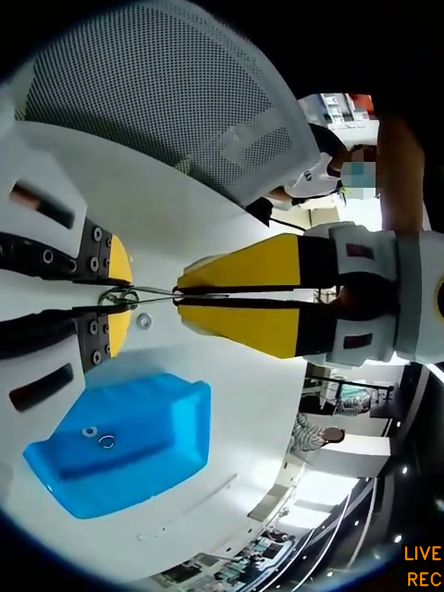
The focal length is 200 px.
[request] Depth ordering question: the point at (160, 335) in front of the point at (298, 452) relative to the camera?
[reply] Yep
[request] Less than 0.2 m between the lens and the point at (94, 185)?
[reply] Yep
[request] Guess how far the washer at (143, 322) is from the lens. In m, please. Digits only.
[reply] 0.170
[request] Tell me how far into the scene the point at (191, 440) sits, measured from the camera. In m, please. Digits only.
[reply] 0.173
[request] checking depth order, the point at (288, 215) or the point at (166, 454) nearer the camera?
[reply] point at (166, 454)
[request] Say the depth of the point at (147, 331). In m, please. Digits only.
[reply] 0.173
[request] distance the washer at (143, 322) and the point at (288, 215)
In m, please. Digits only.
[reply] 2.781
